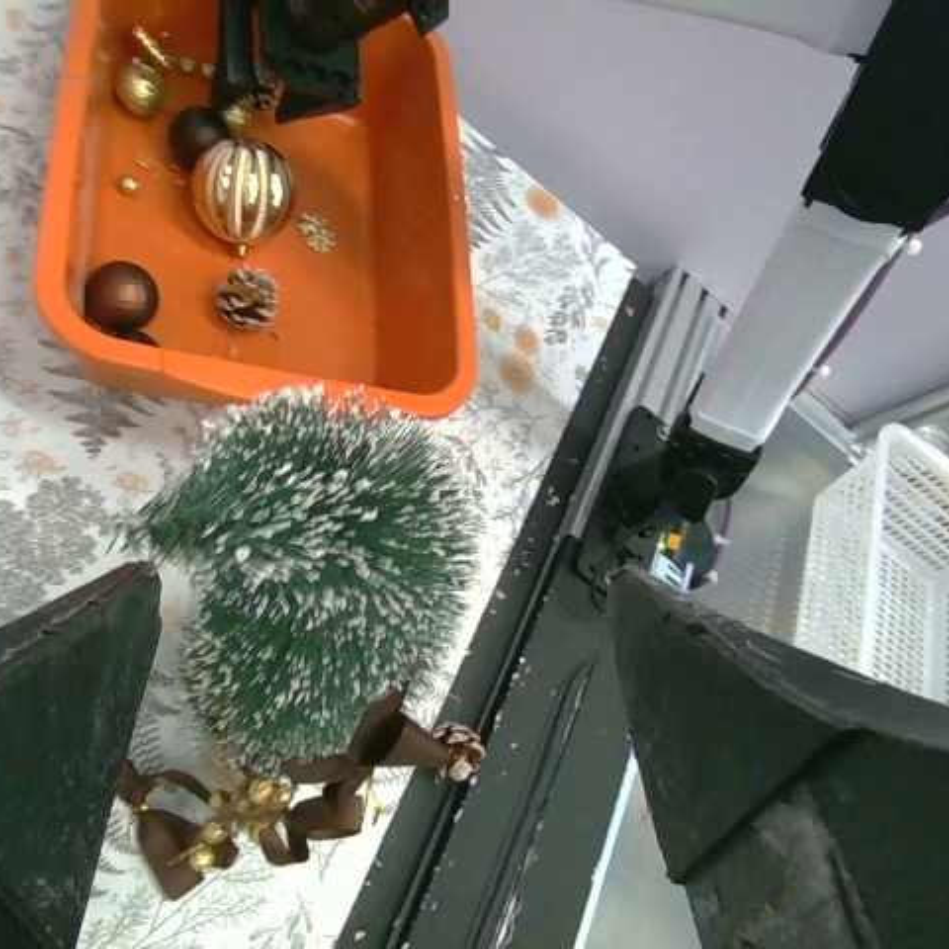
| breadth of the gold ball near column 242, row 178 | 7 cm. |
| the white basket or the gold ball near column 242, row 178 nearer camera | The gold ball. |
